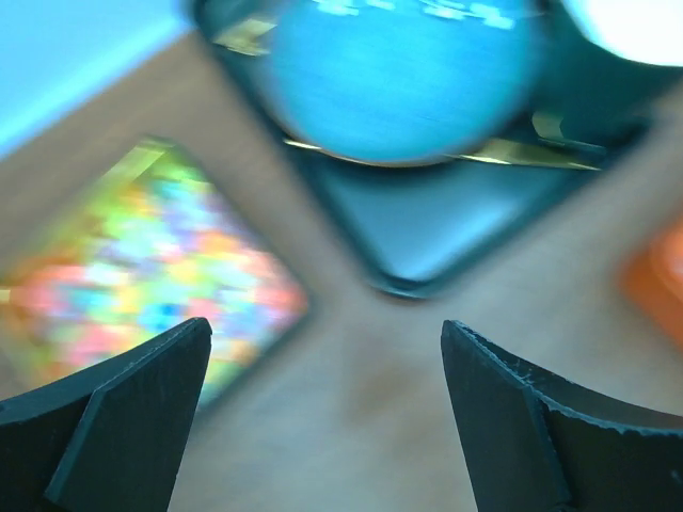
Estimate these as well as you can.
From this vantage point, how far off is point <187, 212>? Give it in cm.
31.7 cm

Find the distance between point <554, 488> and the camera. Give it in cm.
7.1 cm

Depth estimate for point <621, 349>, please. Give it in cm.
27.1 cm

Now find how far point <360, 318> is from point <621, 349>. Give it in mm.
175 mm

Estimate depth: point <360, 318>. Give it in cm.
29.7 cm

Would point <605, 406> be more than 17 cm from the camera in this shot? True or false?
False

